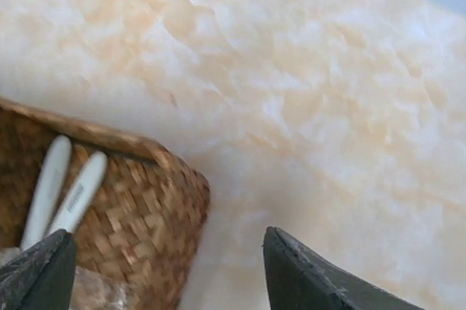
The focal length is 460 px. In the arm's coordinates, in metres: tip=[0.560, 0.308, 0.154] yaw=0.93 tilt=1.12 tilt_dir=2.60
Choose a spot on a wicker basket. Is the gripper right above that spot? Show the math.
Wicker basket: pixel (139, 233)
Spot straight below the gripper: (216, 260)
Offset right in the image ≈ -0.047 m
Offset up in the image ≈ 0.016 m
Image right, in the arm's axes = (cos(yaw), sin(yaw)) = (cos(0.93), sin(0.93)) = (0.598, 0.802)
Image up, in the arm's axes = (-sin(yaw), cos(yaw)) = (-0.802, 0.598)
Move = offset right × image right + offset up × image up = -0.047 × (0.598, 0.802) + 0.016 × (-0.802, 0.598) = (-0.041, -0.028) m
Goal = tip + move = (0.560, 0.308) + (-0.041, -0.028) = (0.519, 0.280) m
Length of the move = √((-0.041)² + (-0.028)²) = 0.050 m
Lined up (within 0.02 m)? 0.050 ≥ 0.02, so no
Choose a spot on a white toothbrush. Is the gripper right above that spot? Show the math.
White toothbrush: pixel (55, 167)
Spot straight below the gripper: (216, 260)
Offset right in the image ≈ -0.099 m
Offset up in the image ≈ 0.058 m
Image right, in the arm's axes = (cos(yaw), sin(yaw)) = (cos(0.93), sin(0.93)) = (0.598, 0.802)
Image up, in the arm's axes = (-sin(yaw), cos(yaw)) = (-0.802, 0.598)
Move = offset right × image right + offset up × image up = -0.099 × (0.598, 0.802) + 0.058 × (-0.802, 0.598) = (-0.106, -0.045) m
Goal = tip + move = (0.560, 0.308) + (-0.106, -0.045) = (0.454, 0.263) m
Length of the move = √((-0.106)² + (-0.045)²) = 0.115 m
Lined up (within 0.02 m)? 0.115 ≥ 0.02, so no
